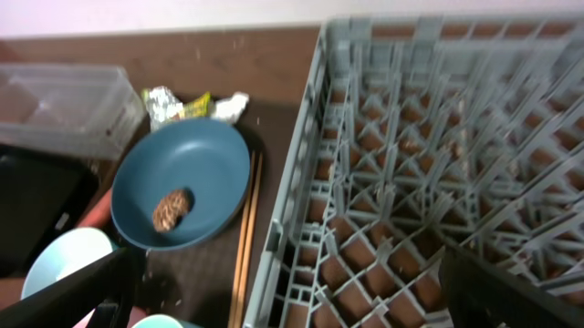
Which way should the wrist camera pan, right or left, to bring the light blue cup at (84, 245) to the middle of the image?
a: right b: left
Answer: b
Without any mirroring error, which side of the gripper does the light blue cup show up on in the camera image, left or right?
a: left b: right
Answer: a
